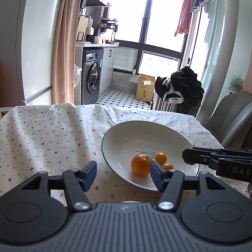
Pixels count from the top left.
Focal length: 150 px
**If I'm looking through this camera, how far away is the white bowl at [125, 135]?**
Approximately 0.332 m

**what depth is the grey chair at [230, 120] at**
Approximately 0.930 m

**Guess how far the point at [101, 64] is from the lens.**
Approximately 1.970 m

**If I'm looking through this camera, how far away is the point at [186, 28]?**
Approximately 1.509 m

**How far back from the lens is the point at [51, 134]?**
Approximately 0.319 m

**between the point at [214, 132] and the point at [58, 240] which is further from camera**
The point at [214, 132]

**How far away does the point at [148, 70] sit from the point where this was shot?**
Approximately 2.682 m

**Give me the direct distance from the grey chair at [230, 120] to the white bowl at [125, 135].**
Approximately 1.031 m

